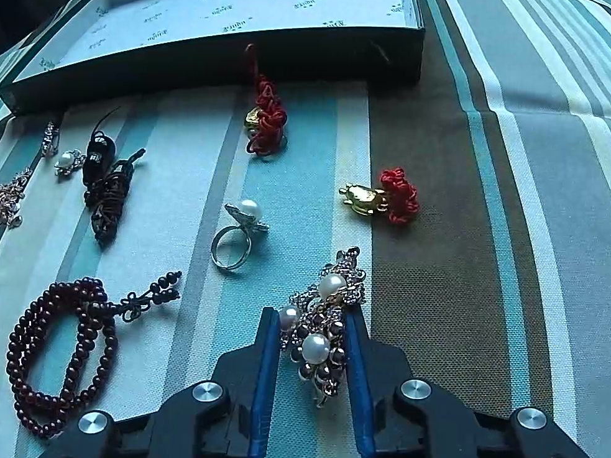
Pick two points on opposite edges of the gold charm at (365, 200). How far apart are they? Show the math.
Real size ≈ 2.0 cm
Edge pixels: (342, 195), (388, 206)
Apparent size = √((388 − 342)² + (206 − 195)²) = 47 px
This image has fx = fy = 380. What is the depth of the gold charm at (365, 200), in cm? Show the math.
Depth = focal length × real size ÷ apparent size = 380 × 2.0 ÷ 47 = 16.2 cm
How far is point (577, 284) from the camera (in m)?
0.127
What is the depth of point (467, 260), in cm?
14.0
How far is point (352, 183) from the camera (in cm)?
16.8
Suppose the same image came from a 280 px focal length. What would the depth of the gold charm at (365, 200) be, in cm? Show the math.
Depth = focal length × real size ÷ apparent size = 280 × 2.0 ÷ 47 = 11.9 cm
